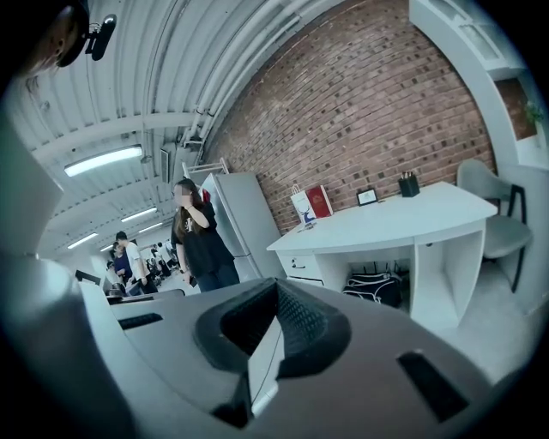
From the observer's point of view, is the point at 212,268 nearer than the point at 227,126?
Yes

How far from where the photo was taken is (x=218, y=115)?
1.533 metres

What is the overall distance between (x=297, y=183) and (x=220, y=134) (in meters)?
1.546

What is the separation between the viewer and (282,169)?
1288mm

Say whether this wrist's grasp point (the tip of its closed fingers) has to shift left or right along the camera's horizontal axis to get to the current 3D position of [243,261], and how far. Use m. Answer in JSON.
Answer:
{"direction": "left", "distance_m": 0.311}

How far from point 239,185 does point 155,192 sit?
3.691 metres

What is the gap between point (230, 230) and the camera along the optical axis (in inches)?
46.31

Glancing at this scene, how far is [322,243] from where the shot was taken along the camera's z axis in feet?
2.002

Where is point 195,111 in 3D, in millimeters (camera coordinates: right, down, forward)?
(-1260, -1686, 1495)

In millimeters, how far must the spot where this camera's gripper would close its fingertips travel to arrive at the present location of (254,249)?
1169

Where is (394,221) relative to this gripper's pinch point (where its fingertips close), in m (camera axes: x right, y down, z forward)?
(0.529, -0.037, 0.344)

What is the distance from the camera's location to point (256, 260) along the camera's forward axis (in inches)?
47.56

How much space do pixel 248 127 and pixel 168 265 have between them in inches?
264.01

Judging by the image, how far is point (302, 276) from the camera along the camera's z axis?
840 mm

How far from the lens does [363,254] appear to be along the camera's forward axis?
0.907m

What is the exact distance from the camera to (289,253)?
33.05 inches

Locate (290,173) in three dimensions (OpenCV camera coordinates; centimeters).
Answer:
(15.1, -44.3, 124.5)

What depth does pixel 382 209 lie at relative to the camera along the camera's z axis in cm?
63.6

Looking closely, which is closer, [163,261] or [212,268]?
[212,268]

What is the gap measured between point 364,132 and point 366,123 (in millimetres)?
67

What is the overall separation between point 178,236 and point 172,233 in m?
0.122

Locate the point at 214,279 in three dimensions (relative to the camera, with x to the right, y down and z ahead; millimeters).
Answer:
(-480, 487, 904)

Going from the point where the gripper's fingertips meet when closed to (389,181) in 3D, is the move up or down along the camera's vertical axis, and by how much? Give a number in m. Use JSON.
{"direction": "up", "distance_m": 0.314}

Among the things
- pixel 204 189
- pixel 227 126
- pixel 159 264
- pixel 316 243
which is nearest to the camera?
pixel 316 243

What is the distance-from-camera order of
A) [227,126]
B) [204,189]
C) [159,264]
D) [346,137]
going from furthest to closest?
[159,264], [227,126], [204,189], [346,137]

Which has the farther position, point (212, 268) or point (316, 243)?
point (212, 268)

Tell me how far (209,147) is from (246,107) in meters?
1.207
